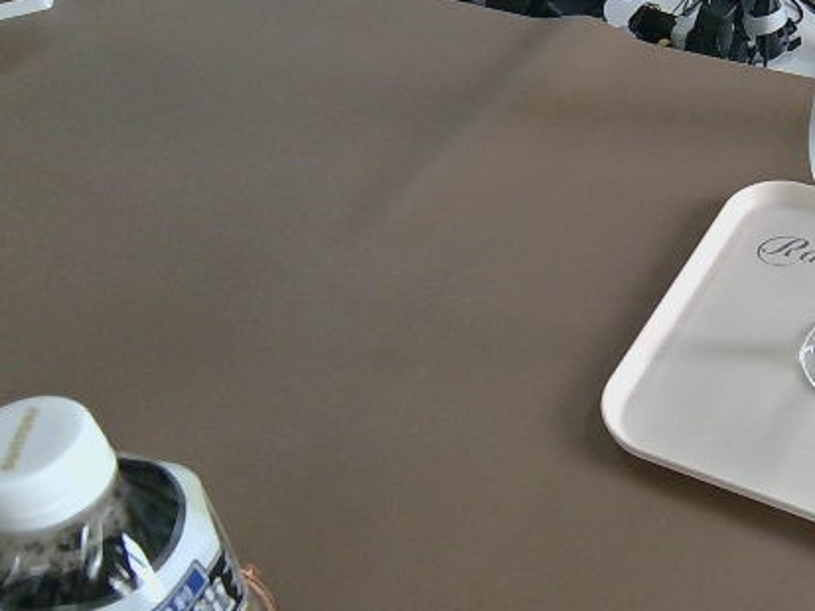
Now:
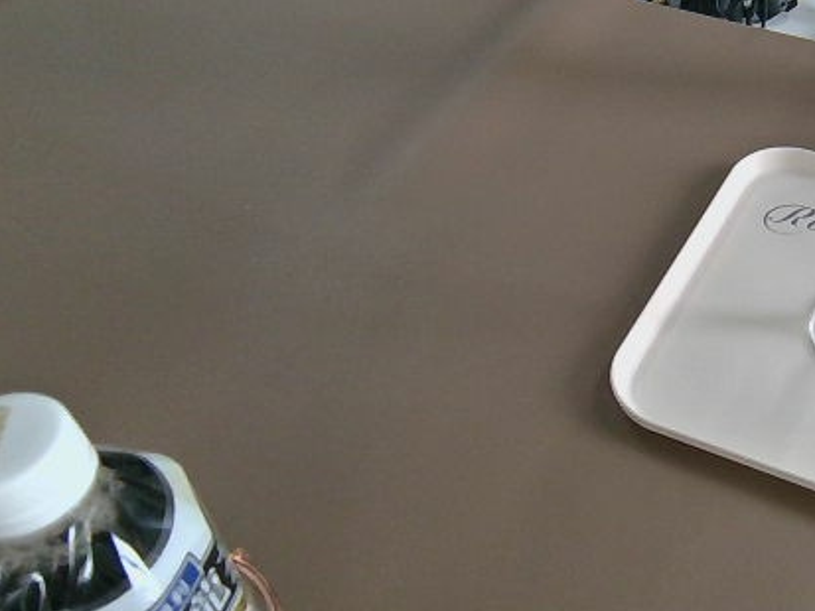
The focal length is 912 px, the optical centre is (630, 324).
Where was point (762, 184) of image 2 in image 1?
[756, 217]
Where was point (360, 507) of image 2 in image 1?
[355, 535]
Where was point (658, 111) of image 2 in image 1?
[656, 148]
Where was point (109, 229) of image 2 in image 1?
[125, 268]
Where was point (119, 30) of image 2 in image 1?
[142, 79]
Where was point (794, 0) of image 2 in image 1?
[797, 40]
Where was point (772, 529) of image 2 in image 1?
[760, 556]
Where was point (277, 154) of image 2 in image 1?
[287, 195]
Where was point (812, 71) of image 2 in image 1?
[808, 107]
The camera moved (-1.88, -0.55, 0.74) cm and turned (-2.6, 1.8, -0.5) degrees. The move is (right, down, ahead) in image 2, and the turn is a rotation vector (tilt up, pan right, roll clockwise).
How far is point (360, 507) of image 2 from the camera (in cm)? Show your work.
Match in image 1: (355, 535)
Lens distortion: small
Corrected for the turn = (355, 535) rotated by (2.6, -1.8, 0.5) degrees = (325, 491)
Parallax in x = 325 - 360 = -35 px
Pixels from centre = 325 - 630 = -305 px
Depth = (focal length · move right - pixels from centre · move ahead) / parallax = (912 · (-1.88) - (-305) · 0.74) / (-35) = (-1714.56 - (-225.7)) / (-35) = -1488.86 / (-35) = 42.5 cm
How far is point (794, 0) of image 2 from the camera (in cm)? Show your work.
Match in image 1: (797, 40)
Lens distortion: small
Corrected for the turn = (797, 40) rotated by (2.6, -1.8, 0.5) degrees = (773, -3)
Parallax in x = 773 - 794 = -21 px
Pixels from centre = 773 - 630 = 143 px
Depth = (focal length · move right - pixels from centre · move ahead) / parallax = (912 · (-1.88) - 143 · 0.74) / (-21) = (-1714.56 - 105.82) / (-21) = -1820.38 / (-21) = 86.7 cm
